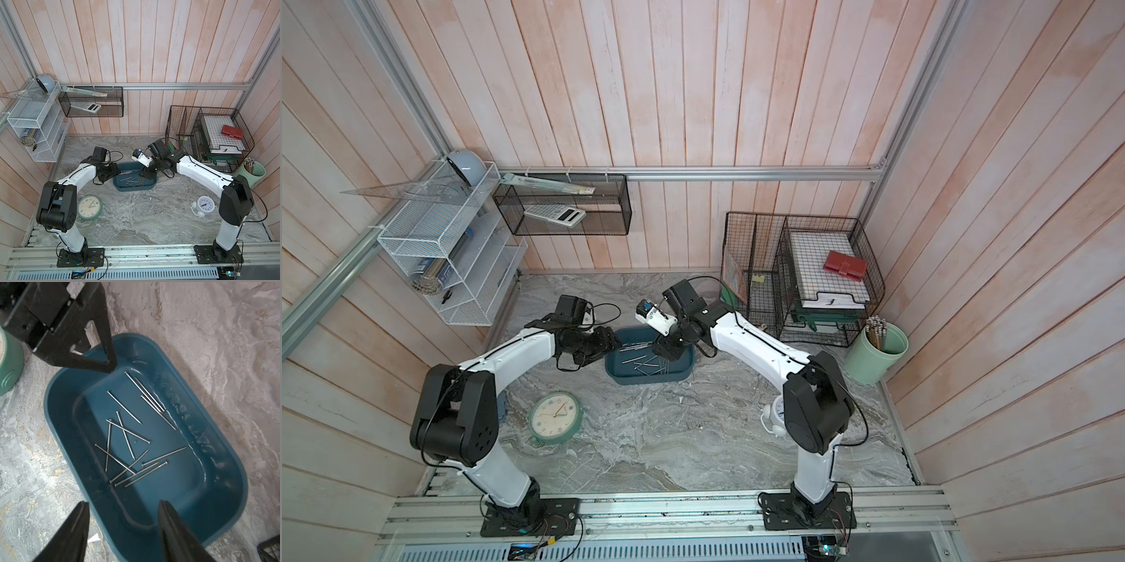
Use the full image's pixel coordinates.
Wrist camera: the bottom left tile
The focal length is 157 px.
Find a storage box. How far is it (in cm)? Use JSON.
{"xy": [176, 492], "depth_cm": 22.6}
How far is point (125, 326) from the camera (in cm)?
28.4
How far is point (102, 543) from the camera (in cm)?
22.3
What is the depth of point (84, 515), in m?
0.084
